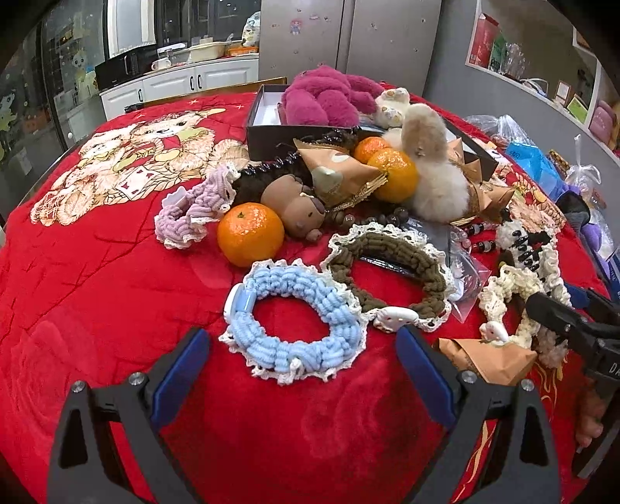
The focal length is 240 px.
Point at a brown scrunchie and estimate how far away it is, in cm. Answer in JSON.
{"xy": [391, 268], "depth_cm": 14.0}
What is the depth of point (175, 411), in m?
0.07
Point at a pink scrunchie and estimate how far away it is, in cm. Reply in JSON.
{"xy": [194, 213], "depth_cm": 12.5}
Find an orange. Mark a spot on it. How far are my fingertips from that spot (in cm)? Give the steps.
Where the fingertips would meet: pixel (303, 321), depth ≈ 13.1 cm
Orange: pixel (250, 235), depth ≈ 12.5 cm
Forward = object depth - fingertip depth = 12.5 - 13.1 = -0.6 cm
Right of the fingertips ≈ -2.8 cm
Down from the fingertips ≈ -4.8 cm
Total distance = √(forward² + right² + down²) = √((-0.6)² + (-2.8)² + (-4.8)²) = 5.6 cm
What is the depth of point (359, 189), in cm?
15.0
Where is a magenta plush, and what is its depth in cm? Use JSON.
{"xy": [326, 97], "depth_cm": 21.8}
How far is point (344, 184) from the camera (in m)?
0.15
